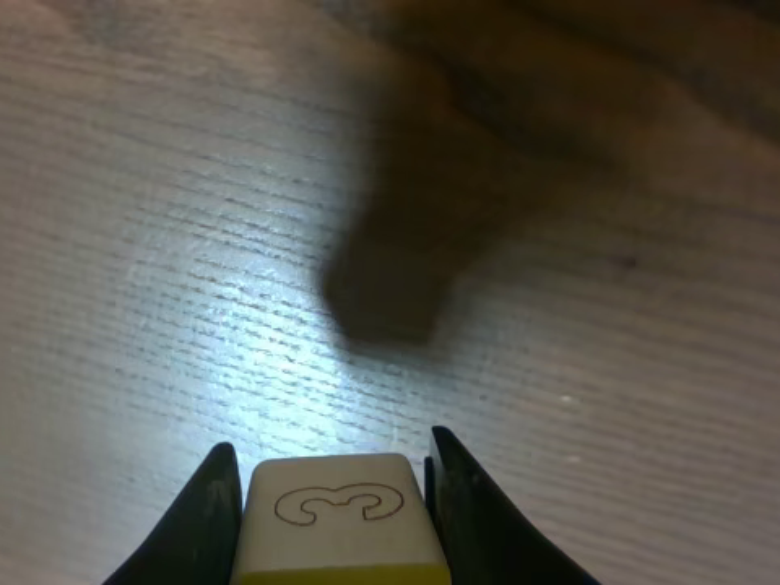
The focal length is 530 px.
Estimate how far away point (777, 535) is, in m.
0.13
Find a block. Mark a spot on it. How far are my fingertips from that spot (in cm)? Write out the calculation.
Where the fingertips would meet: at (317, 483), depth ≈ 9.5 cm
Block: at (335, 528), depth ≈ 7.4 cm
Ahead = object depth - fingertip depth = 7.4 - 9.5 = -2.1 cm
Right of the fingertips ≈ 0.3 cm
Down from the fingertips ≈ -0.1 cm
Straight-line distance = sqrt(ahead^2 + right^2 + down^2) = sqrt((-2.1)^2 + 0.3^2 + (-0.1)^2) = 2.1 cm
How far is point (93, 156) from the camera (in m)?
0.12
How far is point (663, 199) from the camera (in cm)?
10.7
